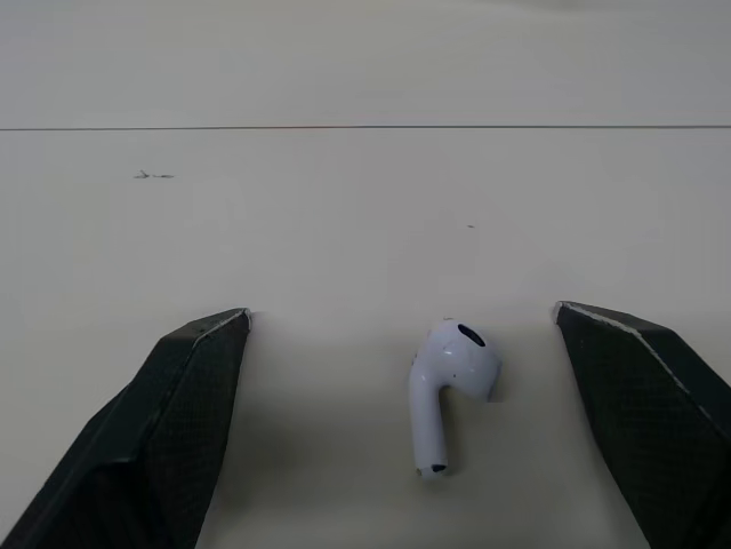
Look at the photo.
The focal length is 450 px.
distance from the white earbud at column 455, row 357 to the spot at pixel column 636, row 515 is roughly 39 mm
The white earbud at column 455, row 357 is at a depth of 90 mm.
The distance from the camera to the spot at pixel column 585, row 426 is 91 mm.
